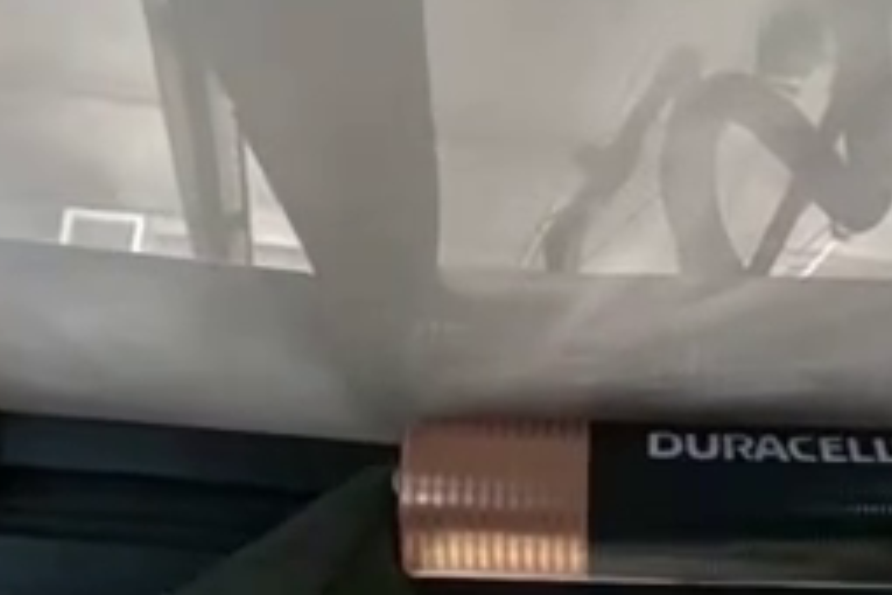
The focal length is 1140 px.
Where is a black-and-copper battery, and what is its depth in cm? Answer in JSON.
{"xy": [666, 502], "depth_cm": 9.6}
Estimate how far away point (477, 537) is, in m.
0.10
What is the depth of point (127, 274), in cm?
7.6
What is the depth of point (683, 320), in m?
0.08
